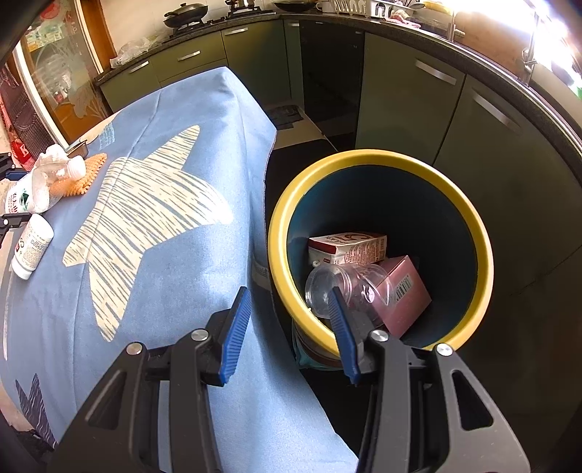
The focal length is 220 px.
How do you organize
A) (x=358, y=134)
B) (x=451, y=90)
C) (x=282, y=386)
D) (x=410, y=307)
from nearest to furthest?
(x=282, y=386)
(x=410, y=307)
(x=451, y=90)
(x=358, y=134)

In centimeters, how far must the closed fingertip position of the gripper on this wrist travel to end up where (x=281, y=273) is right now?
4.3

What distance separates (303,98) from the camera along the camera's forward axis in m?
1.228

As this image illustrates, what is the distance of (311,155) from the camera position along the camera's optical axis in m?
1.179

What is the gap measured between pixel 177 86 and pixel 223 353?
1.287 feet

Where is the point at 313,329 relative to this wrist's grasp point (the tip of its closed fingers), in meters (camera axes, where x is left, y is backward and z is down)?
(-0.016, -0.019, 0.028)

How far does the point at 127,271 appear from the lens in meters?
0.135

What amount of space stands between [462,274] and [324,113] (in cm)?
111.7

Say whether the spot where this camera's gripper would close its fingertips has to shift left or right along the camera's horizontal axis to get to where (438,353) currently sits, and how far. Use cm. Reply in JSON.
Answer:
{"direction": "right", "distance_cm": 5.4}

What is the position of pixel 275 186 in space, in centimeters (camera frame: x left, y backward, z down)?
(6.7, -109.2, -25.3)

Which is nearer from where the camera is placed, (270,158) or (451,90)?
(451,90)

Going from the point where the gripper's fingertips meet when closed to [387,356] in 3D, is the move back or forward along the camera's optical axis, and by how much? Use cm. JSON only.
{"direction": "back", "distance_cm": 6.6}

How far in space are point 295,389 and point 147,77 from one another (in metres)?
1.637

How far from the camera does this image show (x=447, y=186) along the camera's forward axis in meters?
0.206

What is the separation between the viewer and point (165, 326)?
0.113m

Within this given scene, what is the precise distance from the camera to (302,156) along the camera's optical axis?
46.69 inches

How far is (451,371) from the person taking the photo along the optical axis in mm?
51

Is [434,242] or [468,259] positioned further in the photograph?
[434,242]

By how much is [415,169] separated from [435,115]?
358 millimetres

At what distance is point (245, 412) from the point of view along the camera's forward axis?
0.320 ft

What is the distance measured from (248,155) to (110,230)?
19.8cm

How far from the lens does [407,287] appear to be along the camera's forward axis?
23.7 centimetres

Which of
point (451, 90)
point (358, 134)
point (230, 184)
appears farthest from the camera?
point (358, 134)

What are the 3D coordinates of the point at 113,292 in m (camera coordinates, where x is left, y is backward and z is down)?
(0.132, -0.126, 0.041)

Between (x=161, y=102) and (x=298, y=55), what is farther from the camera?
(x=298, y=55)

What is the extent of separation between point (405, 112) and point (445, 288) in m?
0.538

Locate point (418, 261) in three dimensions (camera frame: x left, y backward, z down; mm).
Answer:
(-184, -278, 33)
